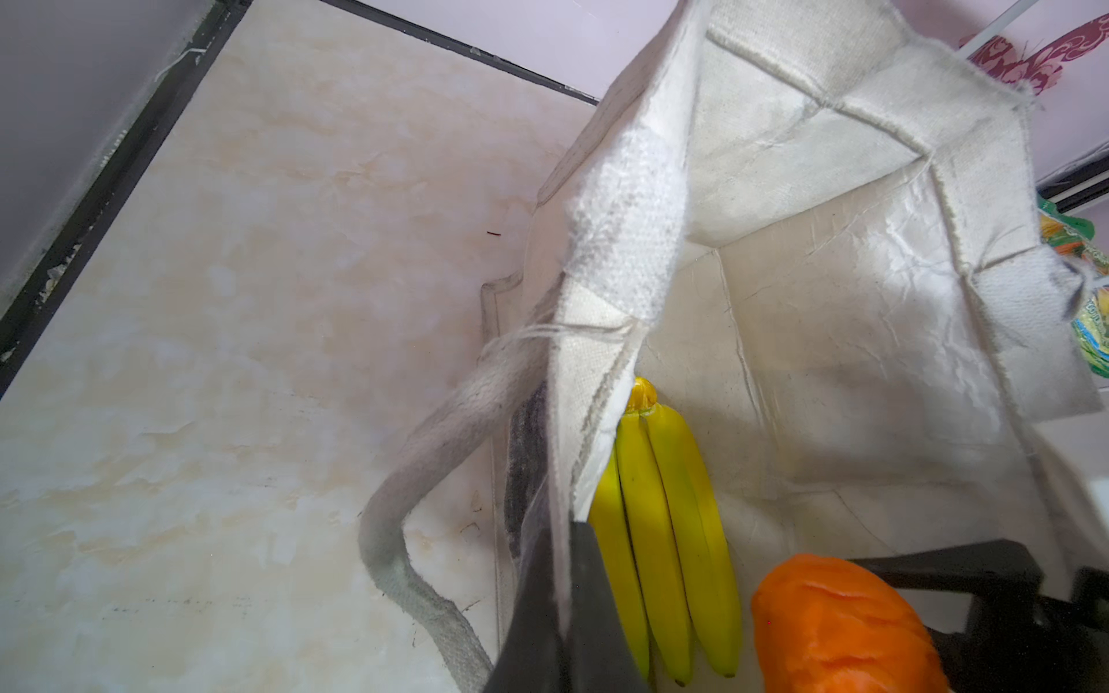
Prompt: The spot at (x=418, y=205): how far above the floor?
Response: It's 0 millimeters up.

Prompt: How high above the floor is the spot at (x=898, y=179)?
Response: It's 243 millimeters up.

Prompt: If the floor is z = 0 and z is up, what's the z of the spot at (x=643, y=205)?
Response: It's 264 millimeters up.

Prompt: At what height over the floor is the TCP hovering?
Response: I'd estimate 220 millimeters.

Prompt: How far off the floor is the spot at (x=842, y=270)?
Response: It's 200 millimeters up.

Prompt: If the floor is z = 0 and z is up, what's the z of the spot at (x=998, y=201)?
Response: It's 261 millimeters up.

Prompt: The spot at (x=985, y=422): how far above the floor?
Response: Its height is 210 millimeters.

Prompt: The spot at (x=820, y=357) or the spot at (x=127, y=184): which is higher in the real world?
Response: The spot at (x=820, y=357) is higher.

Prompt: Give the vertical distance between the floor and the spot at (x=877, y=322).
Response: Its height is 200 millimeters.

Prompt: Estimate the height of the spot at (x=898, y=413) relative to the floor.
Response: It's 184 millimeters up.

